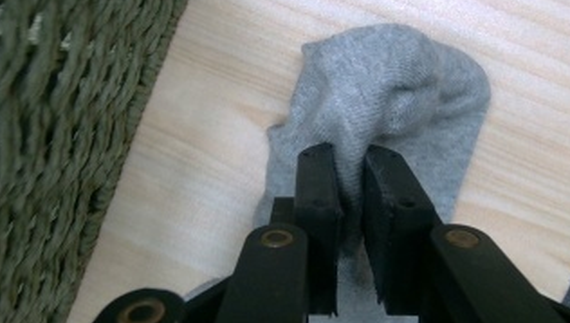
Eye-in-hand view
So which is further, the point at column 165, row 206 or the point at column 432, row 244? The point at column 165, row 206.
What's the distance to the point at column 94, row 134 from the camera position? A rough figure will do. 134 millimetres.
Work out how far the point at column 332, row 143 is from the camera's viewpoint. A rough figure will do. 113 millimetres.
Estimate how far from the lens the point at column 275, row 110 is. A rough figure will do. 153 millimetres.
